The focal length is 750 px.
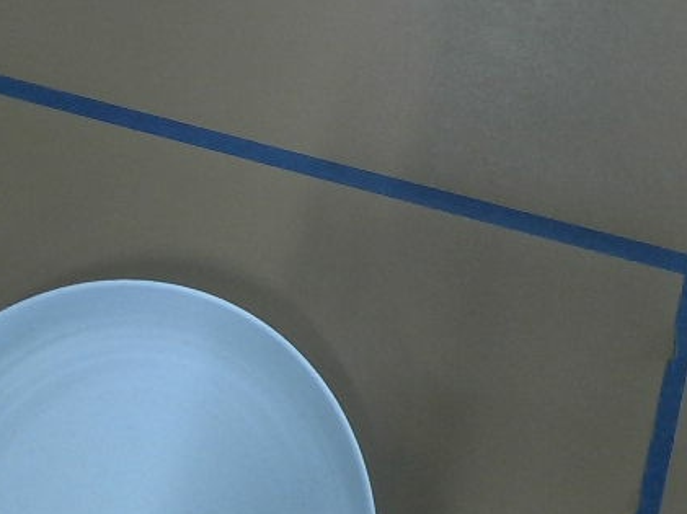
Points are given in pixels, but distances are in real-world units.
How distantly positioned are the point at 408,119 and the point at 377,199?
4.4 cm

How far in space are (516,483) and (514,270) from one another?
97 mm

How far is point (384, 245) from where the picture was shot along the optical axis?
1.199 feet

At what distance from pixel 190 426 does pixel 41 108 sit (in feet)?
0.59

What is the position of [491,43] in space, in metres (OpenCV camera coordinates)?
(0.076, -0.109, 0.377)

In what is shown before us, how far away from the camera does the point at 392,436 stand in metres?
0.35

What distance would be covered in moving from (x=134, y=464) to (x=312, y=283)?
115mm

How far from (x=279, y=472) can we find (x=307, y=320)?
7.0 centimetres

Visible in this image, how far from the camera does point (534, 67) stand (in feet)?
1.22

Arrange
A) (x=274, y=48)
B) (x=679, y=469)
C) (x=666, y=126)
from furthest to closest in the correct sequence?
(x=274, y=48) > (x=666, y=126) > (x=679, y=469)

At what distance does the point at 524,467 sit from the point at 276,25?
249mm

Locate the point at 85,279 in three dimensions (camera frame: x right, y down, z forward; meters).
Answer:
(-0.125, 0.011, 0.375)

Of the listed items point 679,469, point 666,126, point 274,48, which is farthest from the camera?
point 274,48

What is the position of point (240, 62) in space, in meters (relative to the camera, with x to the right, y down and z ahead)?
(-0.053, -0.100, 0.386)

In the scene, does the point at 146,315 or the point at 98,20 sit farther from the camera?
the point at 98,20

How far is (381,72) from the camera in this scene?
0.38 metres

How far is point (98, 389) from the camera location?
36.0 cm

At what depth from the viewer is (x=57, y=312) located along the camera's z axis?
0.35m

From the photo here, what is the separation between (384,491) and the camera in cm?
34.8

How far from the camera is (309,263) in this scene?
1.205 feet

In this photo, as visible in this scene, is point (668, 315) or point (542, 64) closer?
point (668, 315)

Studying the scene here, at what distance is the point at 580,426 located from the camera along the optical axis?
344mm

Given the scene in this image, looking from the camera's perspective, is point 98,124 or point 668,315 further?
point 98,124
